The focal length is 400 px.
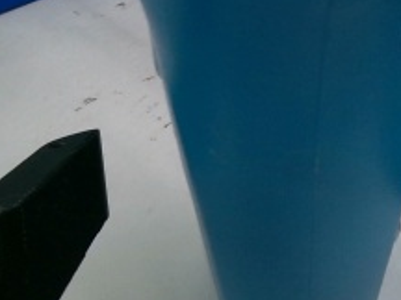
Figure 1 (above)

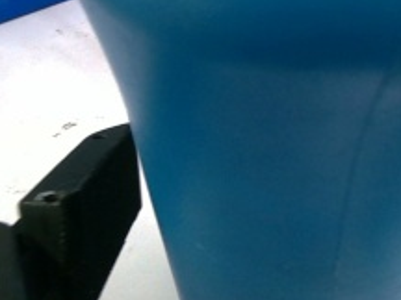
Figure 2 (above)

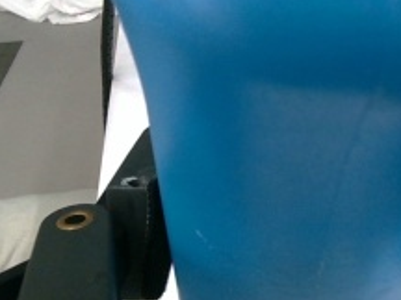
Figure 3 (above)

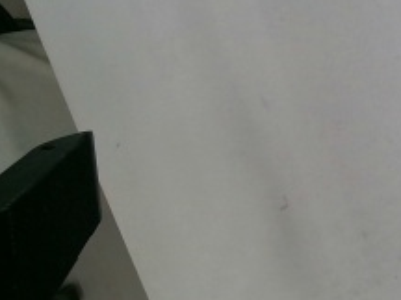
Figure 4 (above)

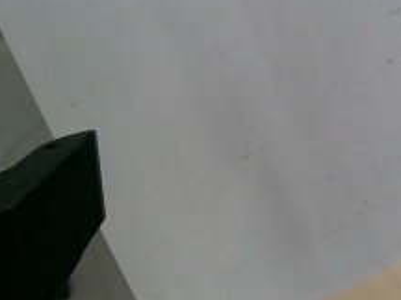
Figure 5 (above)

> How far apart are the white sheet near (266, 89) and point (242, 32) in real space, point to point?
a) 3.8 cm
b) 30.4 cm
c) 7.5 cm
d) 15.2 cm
a) 3.8 cm
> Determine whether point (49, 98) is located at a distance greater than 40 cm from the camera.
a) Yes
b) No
b) No
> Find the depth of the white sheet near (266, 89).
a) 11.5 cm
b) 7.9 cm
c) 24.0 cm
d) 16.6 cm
c) 24.0 cm
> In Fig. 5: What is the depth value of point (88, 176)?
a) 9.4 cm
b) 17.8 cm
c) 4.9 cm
a) 9.4 cm
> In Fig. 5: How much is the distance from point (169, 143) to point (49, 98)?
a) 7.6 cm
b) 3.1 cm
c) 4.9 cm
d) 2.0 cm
a) 7.6 cm
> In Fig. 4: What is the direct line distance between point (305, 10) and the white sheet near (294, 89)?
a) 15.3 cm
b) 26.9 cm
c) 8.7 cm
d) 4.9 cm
d) 4.9 cm
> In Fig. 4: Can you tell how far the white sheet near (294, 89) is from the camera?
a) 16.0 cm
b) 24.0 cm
b) 24.0 cm
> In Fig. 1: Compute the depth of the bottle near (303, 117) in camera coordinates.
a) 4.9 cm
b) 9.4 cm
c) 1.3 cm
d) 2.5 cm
a) 4.9 cm
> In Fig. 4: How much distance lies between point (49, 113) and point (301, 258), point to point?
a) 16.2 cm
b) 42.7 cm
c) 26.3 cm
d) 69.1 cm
c) 26.3 cm
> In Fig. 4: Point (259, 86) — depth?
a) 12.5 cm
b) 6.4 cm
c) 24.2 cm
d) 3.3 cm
c) 24.2 cm
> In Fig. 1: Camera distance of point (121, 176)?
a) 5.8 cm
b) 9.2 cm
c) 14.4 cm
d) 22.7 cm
d) 22.7 cm
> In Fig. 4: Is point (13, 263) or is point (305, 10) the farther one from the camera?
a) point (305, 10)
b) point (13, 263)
a) point (305, 10)
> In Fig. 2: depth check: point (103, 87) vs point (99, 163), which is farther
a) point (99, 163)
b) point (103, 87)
b) point (103, 87)
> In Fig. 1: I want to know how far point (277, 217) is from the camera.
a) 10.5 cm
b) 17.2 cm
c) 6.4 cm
c) 6.4 cm
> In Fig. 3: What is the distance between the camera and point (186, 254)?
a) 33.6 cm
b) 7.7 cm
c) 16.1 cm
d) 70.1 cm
b) 7.7 cm
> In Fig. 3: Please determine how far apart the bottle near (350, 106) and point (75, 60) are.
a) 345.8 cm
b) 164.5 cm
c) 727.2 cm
b) 164.5 cm
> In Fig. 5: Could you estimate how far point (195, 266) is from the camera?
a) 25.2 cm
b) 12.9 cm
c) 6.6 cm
a) 25.2 cm
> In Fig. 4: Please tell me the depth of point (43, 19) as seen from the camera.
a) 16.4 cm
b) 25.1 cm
b) 25.1 cm
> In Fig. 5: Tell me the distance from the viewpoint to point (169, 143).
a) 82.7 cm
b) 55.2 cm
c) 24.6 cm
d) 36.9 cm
c) 24.6 cm
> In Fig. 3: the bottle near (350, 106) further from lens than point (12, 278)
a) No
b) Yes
a) No
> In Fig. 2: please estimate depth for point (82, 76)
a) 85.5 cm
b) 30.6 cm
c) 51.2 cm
b) 30.6 cm
